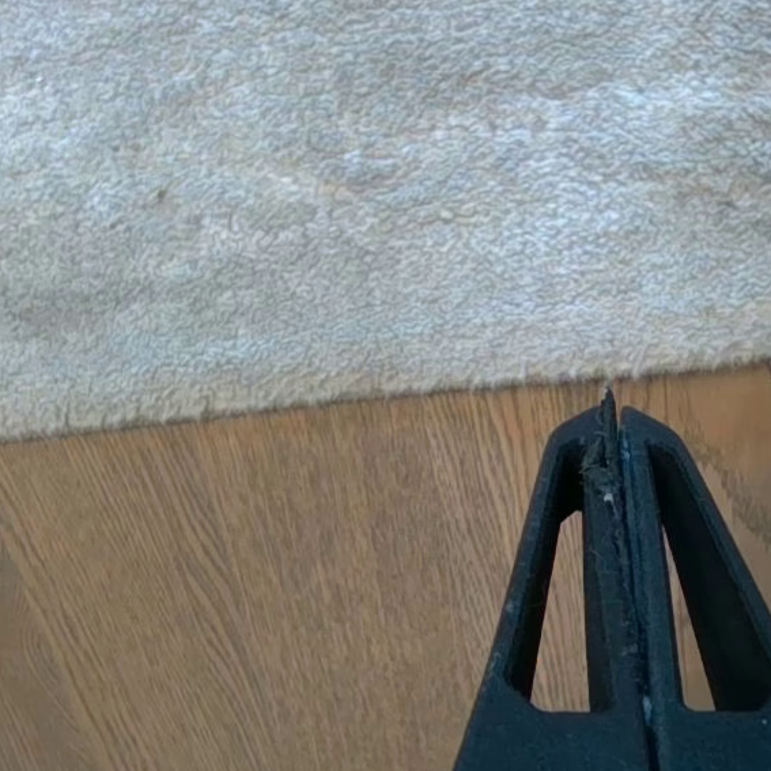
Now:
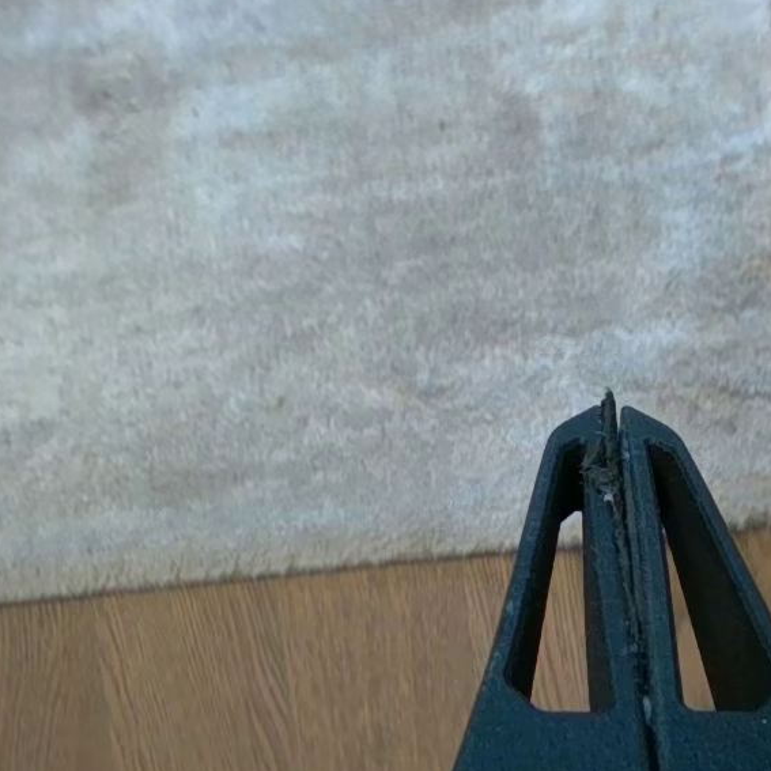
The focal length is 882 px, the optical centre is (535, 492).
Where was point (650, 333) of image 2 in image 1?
[669, 93]
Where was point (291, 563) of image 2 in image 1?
[207, 406]
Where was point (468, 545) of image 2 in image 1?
[427, 382]
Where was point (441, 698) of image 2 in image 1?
[406, 555]
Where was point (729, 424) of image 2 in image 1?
out of view
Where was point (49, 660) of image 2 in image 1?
out of view
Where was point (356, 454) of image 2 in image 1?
[273, 267]
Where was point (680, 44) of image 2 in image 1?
out of view
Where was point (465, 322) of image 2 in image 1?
[406, 75]
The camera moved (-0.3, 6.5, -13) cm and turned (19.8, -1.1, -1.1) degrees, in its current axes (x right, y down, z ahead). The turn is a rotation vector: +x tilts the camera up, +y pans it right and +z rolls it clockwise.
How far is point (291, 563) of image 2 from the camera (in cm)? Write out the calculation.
In image 1: (207, 406)
Lens distortion: small
Without the rotation = (207, 406) rotated by (-19.8, 1.1, 1.1) degrees = (217, 709)
Shift in y = 709 − 563 = 146 px
Pixels from centre = 709 − 492 = 217 px
Depth = (focal length × move down − pixels from centre × move ahead) ÷ shift = (882 × 6.5 − 217 × (-13)) ÷ 146 = (5733 − (-2821)) ÷ 146 = 8554 ÷ 146 = 58.6 cm
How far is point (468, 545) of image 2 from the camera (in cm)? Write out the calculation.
In image 1: (427, 382)
Lens distortion: small
Without the rotation = (427, 382) rotated by (-19.8, 1.1, 1.1) degrees = (442, 689)
Shift in y = 689 − 545 = 144 px
Pixels from centre = 689 − 492 = 197 px
Depth = (focal length × move down − pixels from centre × move ahead) ÷ shift = (882 × 6.5 − 197 × (-13)) ÷ 144 = (5733 − (-2561)) ÷ 144 = 8294 ÷ 144 = 57.6 cm
